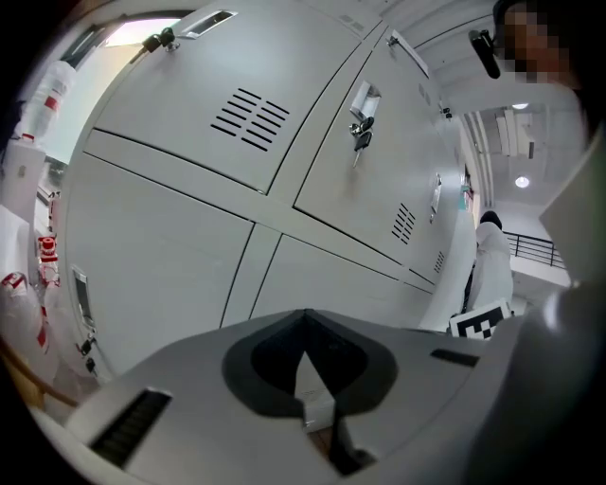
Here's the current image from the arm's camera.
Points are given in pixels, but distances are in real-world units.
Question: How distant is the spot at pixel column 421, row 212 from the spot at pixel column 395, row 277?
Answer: They're about 15.5 cm apart.

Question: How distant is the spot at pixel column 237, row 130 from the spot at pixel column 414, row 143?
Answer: They're about 32.9 cm apart.

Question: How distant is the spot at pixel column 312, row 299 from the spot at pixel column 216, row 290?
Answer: They're about 11.9 cm apart.

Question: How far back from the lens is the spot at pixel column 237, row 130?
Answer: It's about 11.4 cm away.

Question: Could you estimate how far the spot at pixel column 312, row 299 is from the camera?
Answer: Somewhere near 18.4 cm.

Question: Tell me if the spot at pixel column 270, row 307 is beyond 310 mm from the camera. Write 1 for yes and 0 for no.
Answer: 0

